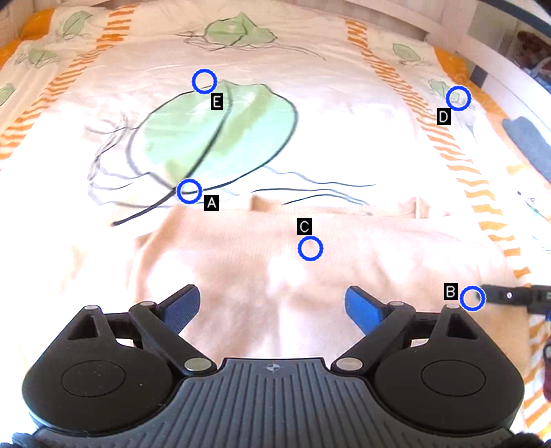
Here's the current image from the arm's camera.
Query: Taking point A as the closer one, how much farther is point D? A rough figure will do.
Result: 32 centimeters
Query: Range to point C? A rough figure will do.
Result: 22 centimeters
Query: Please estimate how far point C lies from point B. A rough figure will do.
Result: 19 centimeters
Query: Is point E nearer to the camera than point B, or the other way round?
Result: point B
